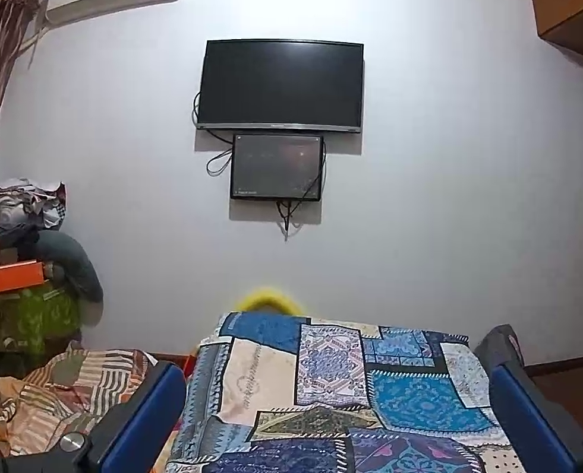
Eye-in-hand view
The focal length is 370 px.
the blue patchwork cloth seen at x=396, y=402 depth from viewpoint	0.74 m
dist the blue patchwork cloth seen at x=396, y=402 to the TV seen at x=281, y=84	1.35 m
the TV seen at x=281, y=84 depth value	1.53 m
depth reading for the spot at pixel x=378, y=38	1.56 m
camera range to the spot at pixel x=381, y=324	1.70 m
